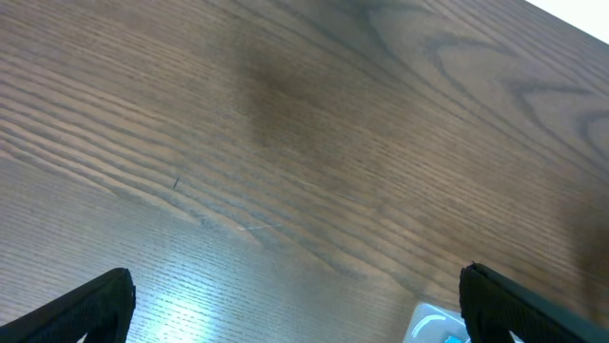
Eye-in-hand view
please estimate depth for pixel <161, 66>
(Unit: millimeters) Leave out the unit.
280

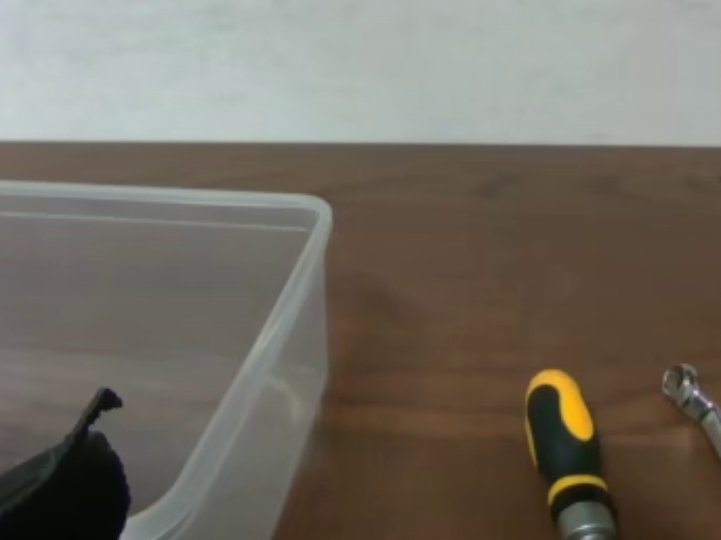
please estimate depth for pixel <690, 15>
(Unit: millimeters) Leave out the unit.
512

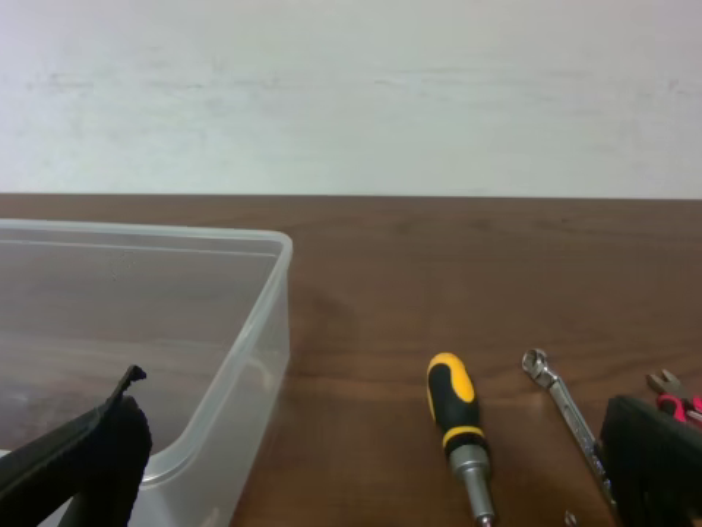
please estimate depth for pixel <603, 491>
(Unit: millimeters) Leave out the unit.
256

